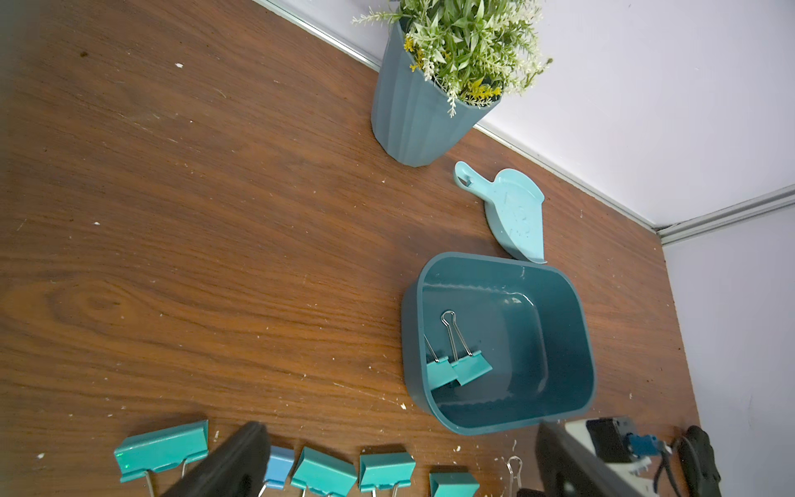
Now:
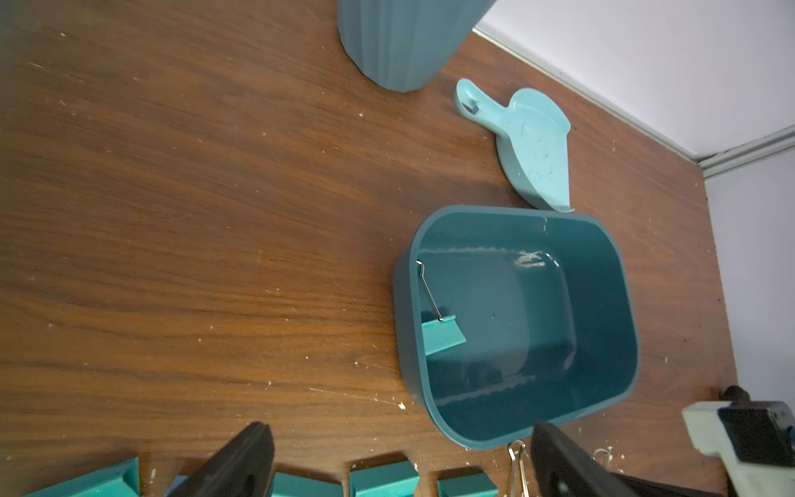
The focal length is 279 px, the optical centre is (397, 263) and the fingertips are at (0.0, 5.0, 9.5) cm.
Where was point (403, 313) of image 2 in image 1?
[410, 332]
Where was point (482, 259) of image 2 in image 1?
[472, 295]
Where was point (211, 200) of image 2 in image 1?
[275, 236]
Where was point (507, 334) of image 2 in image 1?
[490, 357]
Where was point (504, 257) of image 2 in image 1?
[490, 295]
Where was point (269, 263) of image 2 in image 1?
[311, 285]
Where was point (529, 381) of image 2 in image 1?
[508, 398]
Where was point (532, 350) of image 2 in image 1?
[514, 372]
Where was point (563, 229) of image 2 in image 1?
[536, 277]
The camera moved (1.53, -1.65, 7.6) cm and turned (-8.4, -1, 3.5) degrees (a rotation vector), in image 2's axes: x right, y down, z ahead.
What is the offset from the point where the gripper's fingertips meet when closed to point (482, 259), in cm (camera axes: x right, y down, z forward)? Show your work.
In image 1: (472, 295)
Lens distortion: small, but non-square pixels can throw off triangulation
Depth by eye ≈ 29.8 cm
Right of the camera = (x - centre x) × depth / focal length = (482 - 397) × 29.8 / 279 = 9.1 cm
Down from the camera = (y - centre y) × depth / focal length = (259 - 263) × 29.8 / 279 = -0.4 cm
From the fingertips = (right, down, depth) - fingertips = (9.1, -0.4, 29.8) - (0.0, 5.0, 9.5) = (9.1, -5.4, 20.3) cm
Between the fingers? no
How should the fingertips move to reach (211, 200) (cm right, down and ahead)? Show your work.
In image 1: (275, 236)
Lens distortion: small
Corrected for the turn = (275, 236) rotated by (8.4, 1, -3.5) degrees = (275, 202)
Shift in x = 275 - 211 = 64 px
Pixels from centre = 275 - 397 = -122 px
Depth = (focal length × move right - pixels from centre × move ahead) / shift = (279 × 1.53 - (-122) × 7.6) / 64 = (426.87 - (-927.2)) / 64 = 1354.07 / 64 = 21.2 cm
Right of the camera ≈ -14.2 cm
Down from the camera ≈ -4.5 cm
From the fingertips = (right, down, depth) - fingertips = (-14.2, -4.5, 21.2) - (0.0, 5.0, 9.5) = (-14.2, -9.5, 11.7) cm
Between the fingers? no
